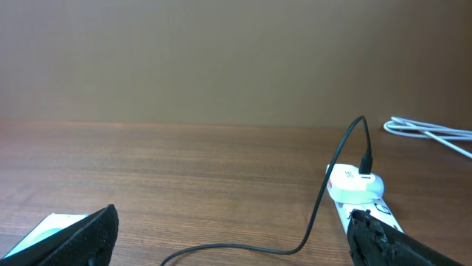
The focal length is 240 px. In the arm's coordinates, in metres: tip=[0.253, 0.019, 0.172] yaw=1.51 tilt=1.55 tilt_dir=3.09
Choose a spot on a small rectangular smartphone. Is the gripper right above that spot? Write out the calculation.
Small rectangular smartphone: pixel (56, 221)
Where the gripper would land: below the picture
Gap right in the picture ≈ -0.258 m
Gap up in the picture ≈ 0.178 m
Picture right, in the arm's axes = (cos(yaw), sin(yaw)) = (cos(1.51), sin(1.51)) = (0.061, 0.998)
Picture up, in the arm's axes = (-sin(yaw), cos(yaw)) = (-0.998, 0.061)
Move = gap right × picture right + gap up × picture up = -0.258 × (0.061, 0.998) + 0.178 × (-0.998, 0.061) = (-0.193, -0.247) m
Goal = tip + move = (0.253, 0.019) + (-0.193, -0.247) = (0.060, -0.228) m
Distance to move = √((-0.193)² + (-0.247)²) = 0.313 m
Lined up (within 0.02 m)? 0.313 ≥ 0.02, so no
